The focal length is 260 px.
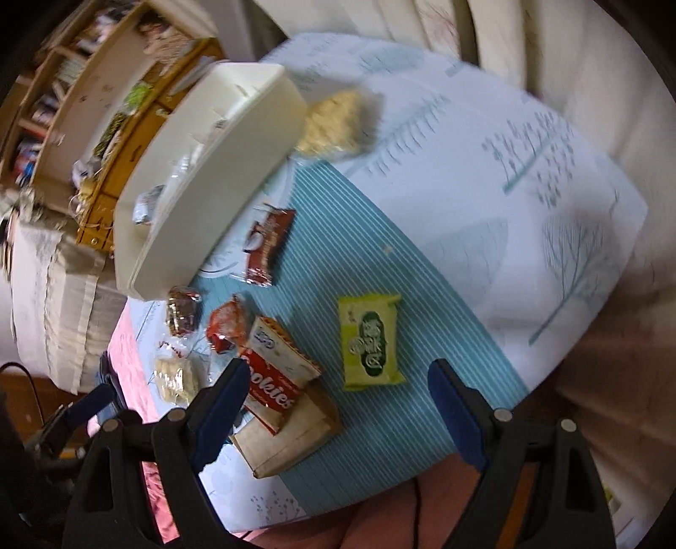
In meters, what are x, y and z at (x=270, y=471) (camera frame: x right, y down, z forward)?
(-0.066, 0.171, 0.196)

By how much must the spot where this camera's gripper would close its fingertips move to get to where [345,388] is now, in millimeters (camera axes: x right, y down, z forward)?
(4, 36, 54)

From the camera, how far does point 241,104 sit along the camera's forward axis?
33.9 centimetres

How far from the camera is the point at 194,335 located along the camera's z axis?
0.28m

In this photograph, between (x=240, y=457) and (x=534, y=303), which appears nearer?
(x=534, y=303)

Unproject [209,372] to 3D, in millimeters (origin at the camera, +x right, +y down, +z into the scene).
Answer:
(-151, 95, 265)

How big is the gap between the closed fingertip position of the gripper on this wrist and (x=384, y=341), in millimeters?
53

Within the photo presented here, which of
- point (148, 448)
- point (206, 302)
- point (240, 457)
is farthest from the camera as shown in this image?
point (206, 302)

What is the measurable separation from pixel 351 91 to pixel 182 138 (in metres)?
0.31

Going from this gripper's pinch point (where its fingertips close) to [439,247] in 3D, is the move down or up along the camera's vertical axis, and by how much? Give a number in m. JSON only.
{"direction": "up", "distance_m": 0.069}

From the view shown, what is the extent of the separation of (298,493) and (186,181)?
0.32 meters

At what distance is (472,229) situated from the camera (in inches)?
6.94

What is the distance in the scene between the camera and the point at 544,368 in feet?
0.45

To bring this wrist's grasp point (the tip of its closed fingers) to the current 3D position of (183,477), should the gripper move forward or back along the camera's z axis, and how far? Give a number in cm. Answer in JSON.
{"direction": "back", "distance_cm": 8.5}

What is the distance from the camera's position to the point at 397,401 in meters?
0.18

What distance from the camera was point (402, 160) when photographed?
0.682ft

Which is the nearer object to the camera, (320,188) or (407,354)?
(407,354)

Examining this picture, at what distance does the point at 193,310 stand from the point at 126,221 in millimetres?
244

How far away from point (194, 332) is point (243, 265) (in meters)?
0.12

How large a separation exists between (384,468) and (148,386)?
39.6 centimetres

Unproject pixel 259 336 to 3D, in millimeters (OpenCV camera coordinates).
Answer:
(-64, 36, 197)

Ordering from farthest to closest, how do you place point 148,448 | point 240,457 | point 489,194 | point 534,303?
point 240,457 > point 489,194 > point 534,303 > point 148,448

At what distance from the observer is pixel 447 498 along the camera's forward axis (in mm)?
148

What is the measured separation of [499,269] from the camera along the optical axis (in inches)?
6.45

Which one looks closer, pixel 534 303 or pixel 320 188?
pixel 534 303

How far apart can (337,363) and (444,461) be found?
0.393 feet

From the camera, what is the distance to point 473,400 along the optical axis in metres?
0.08
